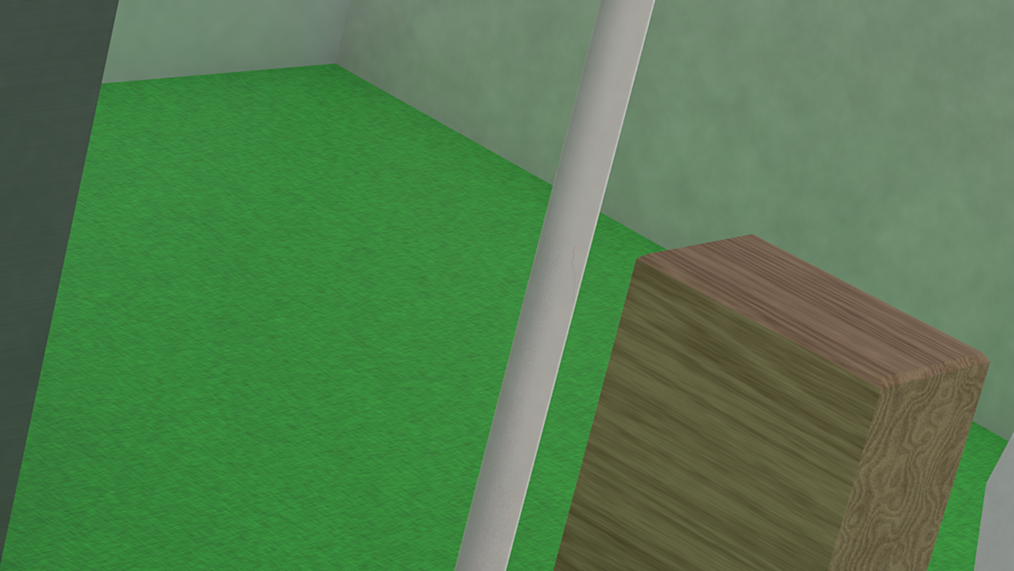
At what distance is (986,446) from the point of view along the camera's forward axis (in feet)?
12.618

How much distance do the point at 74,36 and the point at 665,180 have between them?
4.611 feet

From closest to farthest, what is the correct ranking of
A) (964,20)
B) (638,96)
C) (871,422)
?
(871,422), (964,20), (638,96)

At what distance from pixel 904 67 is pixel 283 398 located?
0.777m

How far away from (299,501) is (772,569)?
4.274 feet

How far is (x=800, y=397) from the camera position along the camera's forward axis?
2.055 metres

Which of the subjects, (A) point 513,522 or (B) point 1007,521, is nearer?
(A) point 513,522

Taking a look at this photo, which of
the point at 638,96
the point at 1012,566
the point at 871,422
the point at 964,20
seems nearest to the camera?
the point at 1012,566

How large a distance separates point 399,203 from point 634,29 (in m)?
3.387

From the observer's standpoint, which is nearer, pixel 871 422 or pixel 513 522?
pixel 513 522

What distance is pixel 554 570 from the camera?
2.183 metres

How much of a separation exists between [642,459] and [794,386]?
115mm

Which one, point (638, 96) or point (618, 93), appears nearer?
point (618, 93)

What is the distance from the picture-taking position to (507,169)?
4.277 metres

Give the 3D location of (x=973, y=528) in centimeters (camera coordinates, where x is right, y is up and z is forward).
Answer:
(43.7, -22.7, 364.3)

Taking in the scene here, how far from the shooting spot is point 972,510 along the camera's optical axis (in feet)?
12.083

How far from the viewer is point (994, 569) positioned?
862mm

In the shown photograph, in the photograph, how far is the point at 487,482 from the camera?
0.744 metres

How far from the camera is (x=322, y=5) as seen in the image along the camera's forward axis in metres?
4.422

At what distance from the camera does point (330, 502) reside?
3.358 metres

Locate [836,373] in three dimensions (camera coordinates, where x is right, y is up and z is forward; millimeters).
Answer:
(173, -46, 2038)

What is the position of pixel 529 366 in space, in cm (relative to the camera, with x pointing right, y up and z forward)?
(0.4, -1.5, 73.4)

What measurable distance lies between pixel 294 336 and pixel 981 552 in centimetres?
283.7
